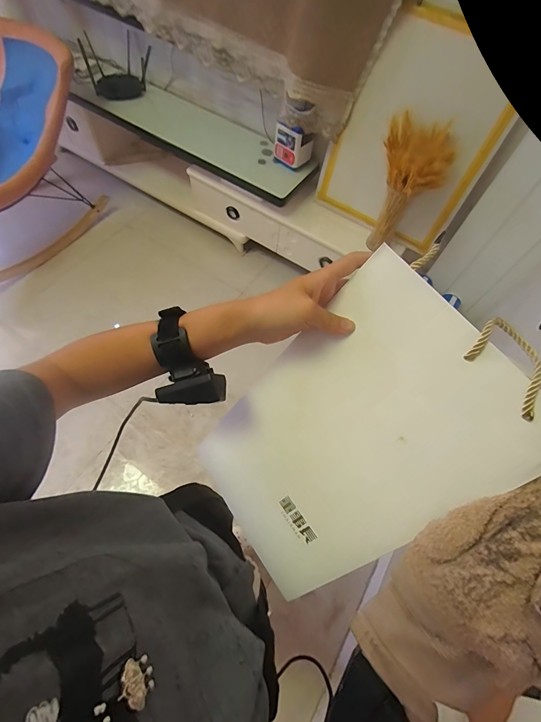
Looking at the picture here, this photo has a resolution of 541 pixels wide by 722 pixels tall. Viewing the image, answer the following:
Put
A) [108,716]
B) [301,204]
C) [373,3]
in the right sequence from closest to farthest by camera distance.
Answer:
[108,716]
[373,3]
[301,204]

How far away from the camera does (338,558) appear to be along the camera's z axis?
14.30 inches

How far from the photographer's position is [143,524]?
31.5 cm

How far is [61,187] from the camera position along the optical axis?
6.339ft

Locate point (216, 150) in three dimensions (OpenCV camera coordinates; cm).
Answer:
(-27.1, -105.0, 169.4)

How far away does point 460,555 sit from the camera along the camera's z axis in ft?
0.887

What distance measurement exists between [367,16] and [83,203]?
162.4 centimetres

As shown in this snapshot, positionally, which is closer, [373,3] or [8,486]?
[8,486]

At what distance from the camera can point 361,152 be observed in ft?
4.647

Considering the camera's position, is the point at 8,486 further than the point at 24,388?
No

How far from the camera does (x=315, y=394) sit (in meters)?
0.361

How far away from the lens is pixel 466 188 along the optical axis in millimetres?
1228

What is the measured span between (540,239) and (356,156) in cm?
78.1

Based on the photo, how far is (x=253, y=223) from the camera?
1.713 m

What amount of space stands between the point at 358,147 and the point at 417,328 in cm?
141.2

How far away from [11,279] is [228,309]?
73.70 inches

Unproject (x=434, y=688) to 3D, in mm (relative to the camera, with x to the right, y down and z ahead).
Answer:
(115, 229, 238)

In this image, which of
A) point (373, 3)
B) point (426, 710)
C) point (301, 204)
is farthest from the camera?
point (301, 204)

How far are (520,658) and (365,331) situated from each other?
0.824ft

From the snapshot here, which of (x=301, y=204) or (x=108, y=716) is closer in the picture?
(x=108, y=716)

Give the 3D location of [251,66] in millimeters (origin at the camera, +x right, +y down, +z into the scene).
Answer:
(-73, -1127, 1302)

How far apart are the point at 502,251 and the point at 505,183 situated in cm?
28.4

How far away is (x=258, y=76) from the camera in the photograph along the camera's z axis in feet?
4.184
